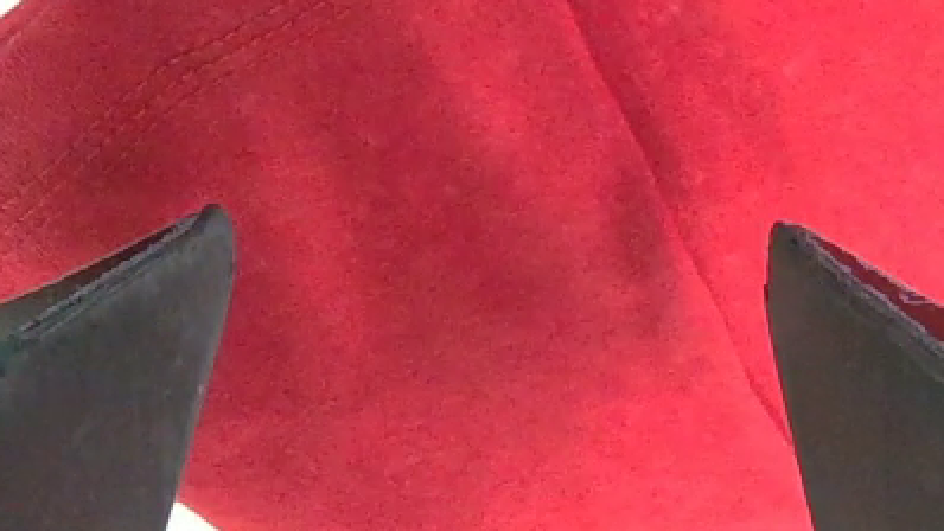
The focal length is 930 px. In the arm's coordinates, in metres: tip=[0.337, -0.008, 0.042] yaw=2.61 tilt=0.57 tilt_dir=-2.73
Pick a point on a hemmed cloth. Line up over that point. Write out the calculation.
Hemmed cloth: at (560, 148)
Spot straight below the gripper: (445, 156)
Gap right in the image ≈ 0.023 m
Gap up in the image ≈ -0.002 m
Image right, in the arm's axes = (cos(yaw), sin(yaw)) = (cos(2.61), sin(2.61)) = (-0.862, 0.507)
Image up, in the arm's axes = (-sin(yaw), cos(yaw)) = (-0.507, -0.862)
Move = gap right * image right + gap up * image up = 0.023 * (-0.862, 0.507) + (-0.002) * (-0.507, -0.862) = (-0.019, 0.013) m
Target = tip + move = (0.337, -0.008) + (-0.019, 0.013) = (0.318, 0.005) m
Distance to move = sqrt((-0.019)^2 + 0.013^2) = 0.023 m
Lined up before the move (within 0.02 m)? 0.023 >= 0.02, so no
